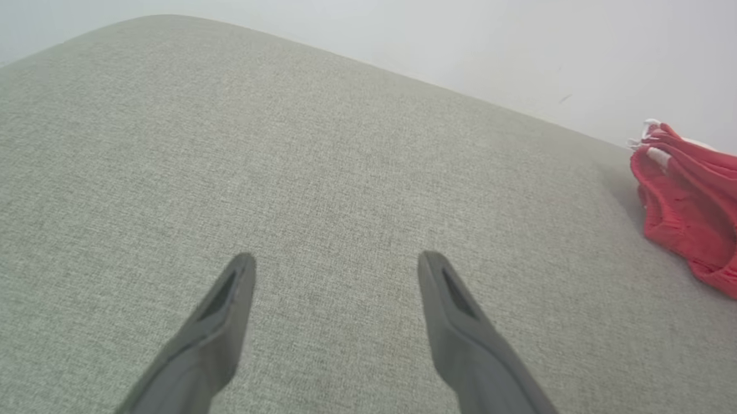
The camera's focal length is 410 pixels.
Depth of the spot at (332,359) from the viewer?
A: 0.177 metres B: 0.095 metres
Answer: A
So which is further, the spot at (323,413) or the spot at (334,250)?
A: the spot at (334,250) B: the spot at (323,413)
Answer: A
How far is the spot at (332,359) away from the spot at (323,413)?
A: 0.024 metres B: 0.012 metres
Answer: A
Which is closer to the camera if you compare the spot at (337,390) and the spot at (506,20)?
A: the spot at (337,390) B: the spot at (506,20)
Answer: A
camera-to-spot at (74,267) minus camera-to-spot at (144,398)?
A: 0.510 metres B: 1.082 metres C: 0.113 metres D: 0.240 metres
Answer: C
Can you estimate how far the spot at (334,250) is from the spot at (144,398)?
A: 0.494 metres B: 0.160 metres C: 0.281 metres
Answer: B
